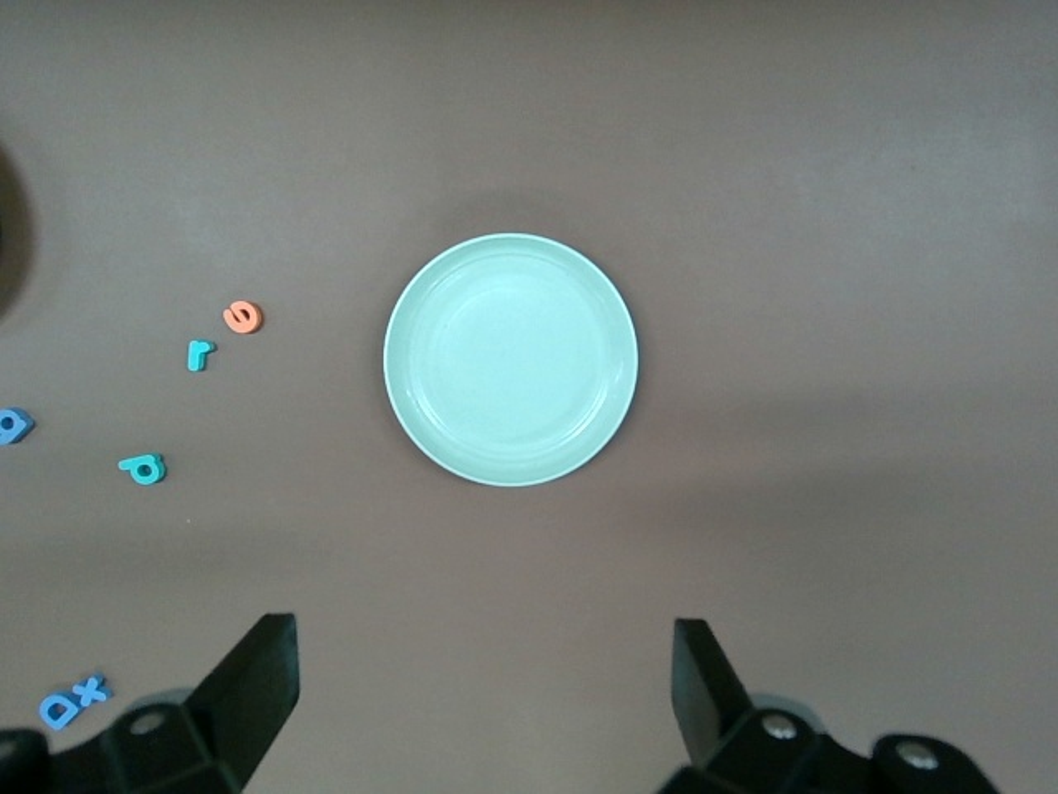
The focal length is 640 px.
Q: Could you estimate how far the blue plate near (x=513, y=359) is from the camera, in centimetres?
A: The camera is 52.2 centimetres from the blue plate near (x=513, y=359).
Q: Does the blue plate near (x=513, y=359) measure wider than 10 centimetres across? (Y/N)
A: Y.
